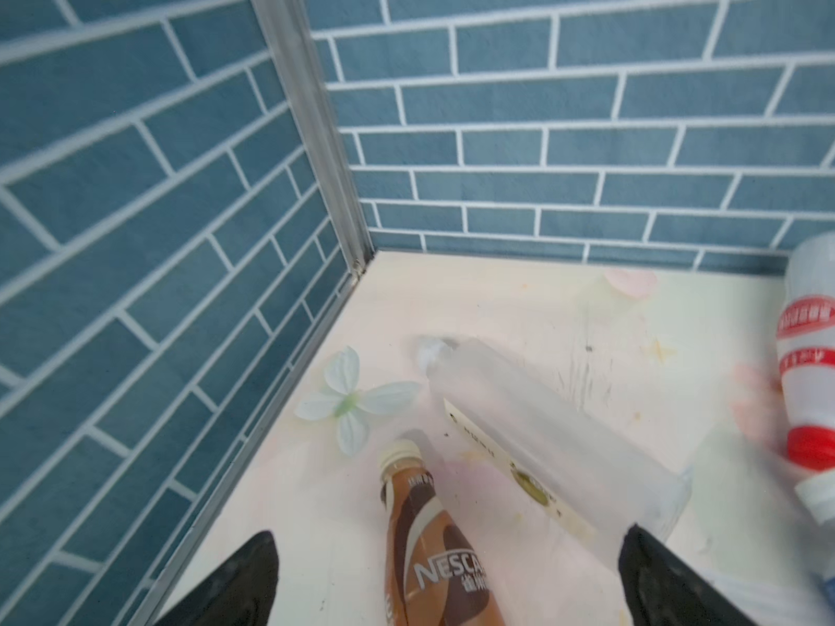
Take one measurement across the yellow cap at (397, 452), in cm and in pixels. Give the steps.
True size ≈ 3.0 cm
Edges: (380, 459), (417, 446)
Size in the image = sqrt((417 - 380)^2 + (459 - 446)^2) = 39 px
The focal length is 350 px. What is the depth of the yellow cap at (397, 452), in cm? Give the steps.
Distance from the camera = focal length * true size / size in the image = 350 * 3.0 / 39 = 26.9 cm
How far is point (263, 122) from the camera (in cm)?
34.6
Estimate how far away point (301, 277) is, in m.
0.429
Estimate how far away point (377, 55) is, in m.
0.335
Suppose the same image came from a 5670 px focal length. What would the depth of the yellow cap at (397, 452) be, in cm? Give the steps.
Distance from the camera = focal length * true size / size in the image = 5670 * 3.0 / 39 = 436.2 cm
